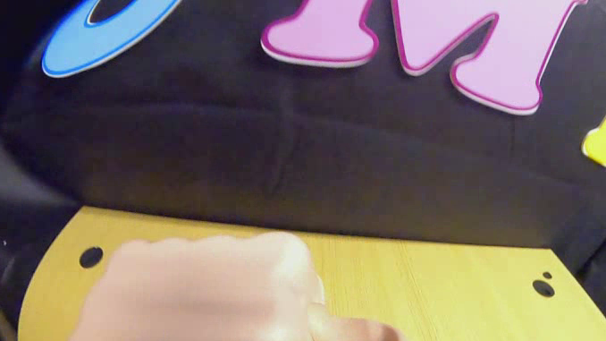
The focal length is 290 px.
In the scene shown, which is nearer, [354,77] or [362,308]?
[354,77]

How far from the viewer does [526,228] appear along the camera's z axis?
0.468 metres

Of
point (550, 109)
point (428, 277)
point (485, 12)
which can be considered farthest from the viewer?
point (428, 277)

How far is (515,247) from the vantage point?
0.522m

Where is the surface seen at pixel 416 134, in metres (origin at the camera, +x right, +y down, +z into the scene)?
(0.140, -0.055, 0.351)

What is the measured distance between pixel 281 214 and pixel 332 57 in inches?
10.60

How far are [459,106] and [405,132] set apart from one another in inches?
3.17

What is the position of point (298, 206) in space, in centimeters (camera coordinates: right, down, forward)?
(-0.8, 5.9, 43.4)

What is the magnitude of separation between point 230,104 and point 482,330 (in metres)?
0.518

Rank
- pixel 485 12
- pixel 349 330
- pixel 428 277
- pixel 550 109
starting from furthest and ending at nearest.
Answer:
pixel 428 277, pixel 550 109, pixel 485 12, pixel 349 330

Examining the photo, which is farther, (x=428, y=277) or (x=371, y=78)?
(x=428, y=277)

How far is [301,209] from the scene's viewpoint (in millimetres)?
440

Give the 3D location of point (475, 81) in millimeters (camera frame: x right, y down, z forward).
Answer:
(193, -134, 295)

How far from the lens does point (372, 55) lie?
0.284 m

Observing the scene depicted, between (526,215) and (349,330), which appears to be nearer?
(349,330)

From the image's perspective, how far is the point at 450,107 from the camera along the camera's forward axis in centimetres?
32.5

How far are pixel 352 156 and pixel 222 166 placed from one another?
0.176 meters

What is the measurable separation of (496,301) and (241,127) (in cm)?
52.4

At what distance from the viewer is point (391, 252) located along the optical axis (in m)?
0.500

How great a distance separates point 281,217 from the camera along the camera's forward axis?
0.452 metres

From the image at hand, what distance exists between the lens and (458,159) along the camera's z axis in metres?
0.371

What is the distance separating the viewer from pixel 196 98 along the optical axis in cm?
32.1

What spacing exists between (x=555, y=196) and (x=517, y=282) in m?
0.224
